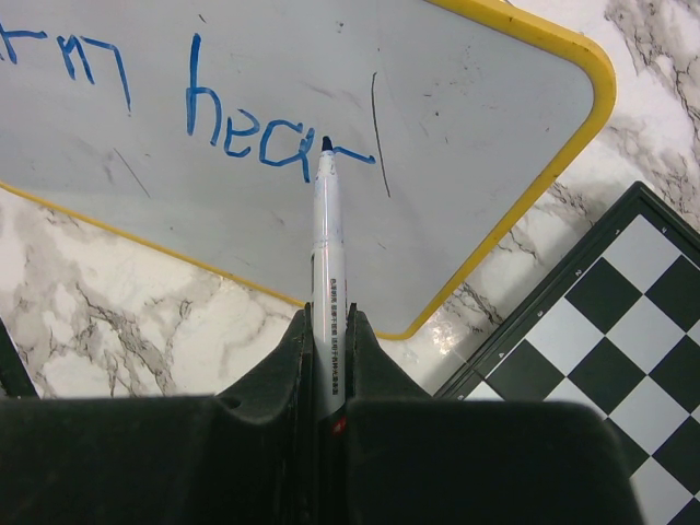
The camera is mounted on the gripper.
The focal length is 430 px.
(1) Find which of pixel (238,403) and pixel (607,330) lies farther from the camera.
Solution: Pixel (607,330).
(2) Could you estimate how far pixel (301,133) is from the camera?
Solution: About 18 cm.
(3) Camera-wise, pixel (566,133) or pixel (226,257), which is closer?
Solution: Pixel (566,133).
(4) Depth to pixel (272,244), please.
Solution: About 25 cm.
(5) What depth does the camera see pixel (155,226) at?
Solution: About 27 cm.
